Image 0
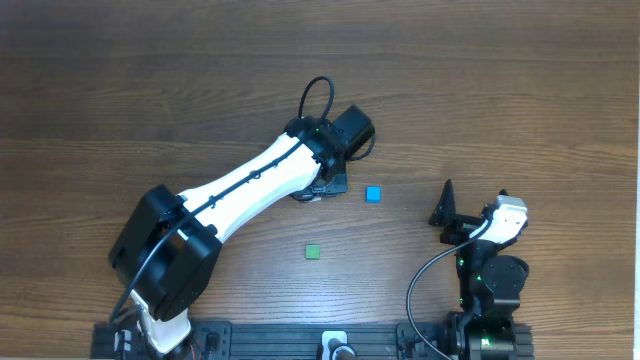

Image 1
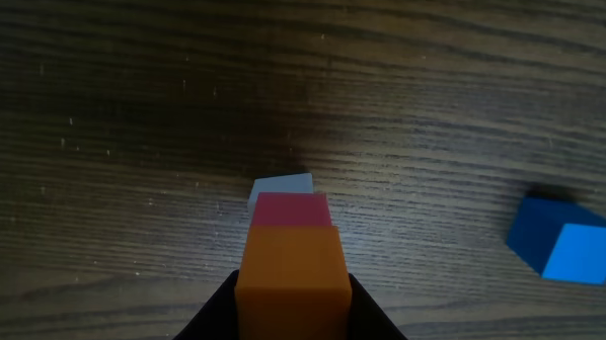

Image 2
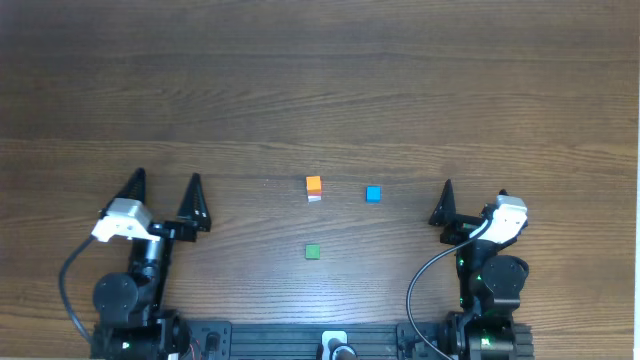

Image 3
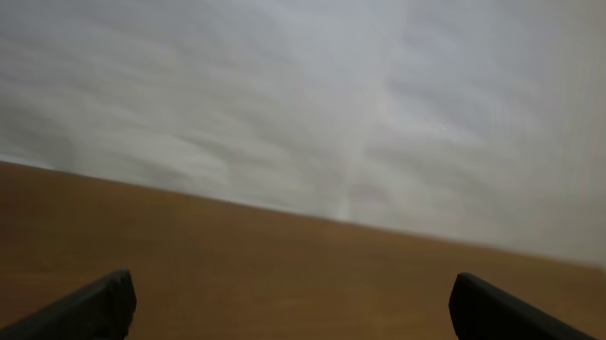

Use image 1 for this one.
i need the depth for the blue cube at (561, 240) 13.3 centimetres
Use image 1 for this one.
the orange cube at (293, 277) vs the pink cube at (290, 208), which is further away the pink cube
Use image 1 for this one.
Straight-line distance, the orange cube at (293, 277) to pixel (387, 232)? 9.3 centimetres
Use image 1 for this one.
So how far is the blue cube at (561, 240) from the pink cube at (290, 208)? 11.1 centimetres
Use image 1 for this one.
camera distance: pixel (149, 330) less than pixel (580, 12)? no
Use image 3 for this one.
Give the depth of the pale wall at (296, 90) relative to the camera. 60.6 centimetres
